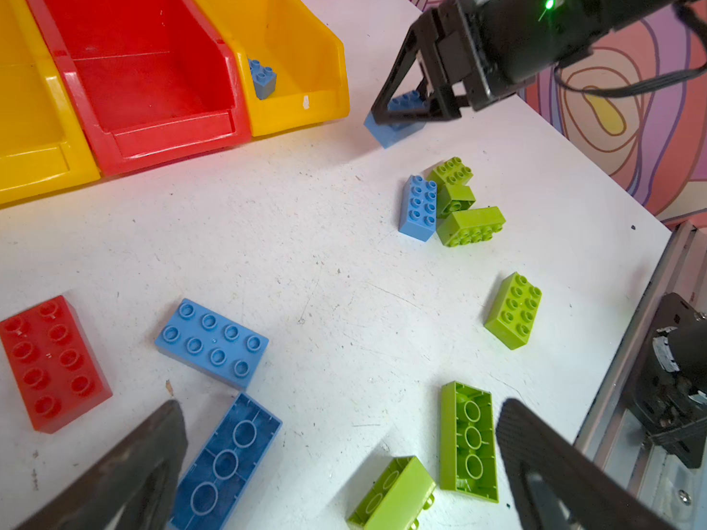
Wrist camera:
Q: In this photo, which edge of the blue lego brick at (x=218, y=476) faces toward the red lego at (x=54, y=364): left or right?
1: left
2: right
A: 1
Q: For the blue lego brick at (x=218, y=476) to be deleted by the crop, which half of the frame should be trimmed off, right or left?
1: left
2: right
A: 1
Q: Tapping the red lego at (x=54, y=364) on its right edge sends it which way, away from the centre or toward the centre of the image?
1: toward the centre
2: away from the centre
A: 2
